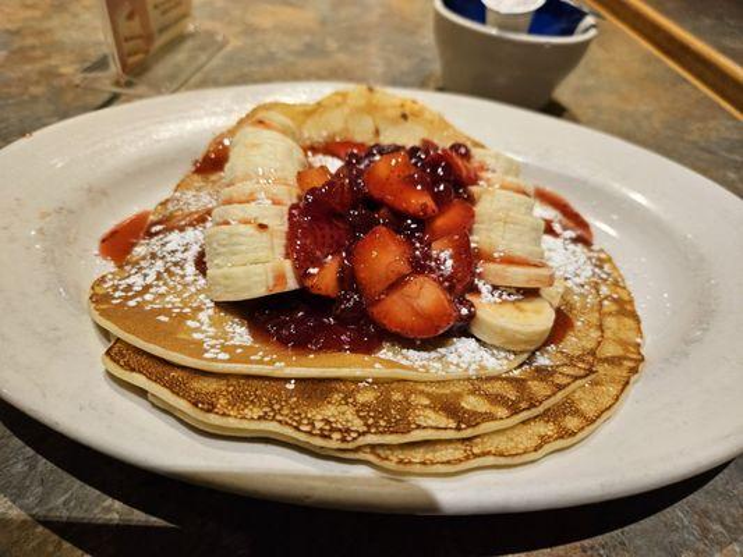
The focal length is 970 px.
1. I'm wondering how far the sliced strawberry located at [416, 308] is from the stack of pancake located at [379, 385]. [mm] No need to be exact.
Around 30mm.
2. Estimate depth: the stack of pancake. [mm] No need to be exact.
The stack of pancake sits about 343mm away.
3. Range to the sliced strawberry located at [416, 308] (mm)? No need to be exact.
Depth: 347mm.
